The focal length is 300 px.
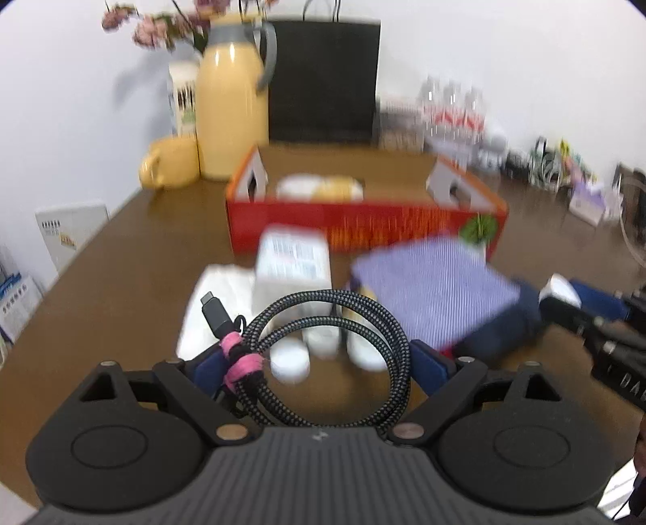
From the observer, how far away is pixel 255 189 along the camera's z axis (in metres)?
0.411

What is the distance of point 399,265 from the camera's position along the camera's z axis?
27.2 cm

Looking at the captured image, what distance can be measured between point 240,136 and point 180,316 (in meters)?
0.358

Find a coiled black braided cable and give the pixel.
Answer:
(387, 323)

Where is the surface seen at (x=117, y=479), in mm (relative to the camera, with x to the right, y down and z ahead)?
(-38, 39, 36)

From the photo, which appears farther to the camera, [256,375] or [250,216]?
[250,216]

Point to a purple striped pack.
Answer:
[432,290]

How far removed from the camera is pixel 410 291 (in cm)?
23.0

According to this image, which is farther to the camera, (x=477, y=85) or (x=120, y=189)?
(x=120, y=189)

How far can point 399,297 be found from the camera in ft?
0.752

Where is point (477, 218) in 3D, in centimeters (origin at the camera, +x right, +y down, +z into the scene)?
(18.0, -5.9, 31.3)

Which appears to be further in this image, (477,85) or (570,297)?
(477,85)

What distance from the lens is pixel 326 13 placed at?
0.522 metres

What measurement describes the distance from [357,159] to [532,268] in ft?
1.092

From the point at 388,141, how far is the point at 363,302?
1.819ft

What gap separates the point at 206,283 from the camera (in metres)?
0.276

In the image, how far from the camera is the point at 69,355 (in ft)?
0.657

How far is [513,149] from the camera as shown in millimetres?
724

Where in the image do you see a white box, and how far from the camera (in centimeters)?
(294, 258), 25.5 centimeters

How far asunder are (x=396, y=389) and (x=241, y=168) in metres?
0.325
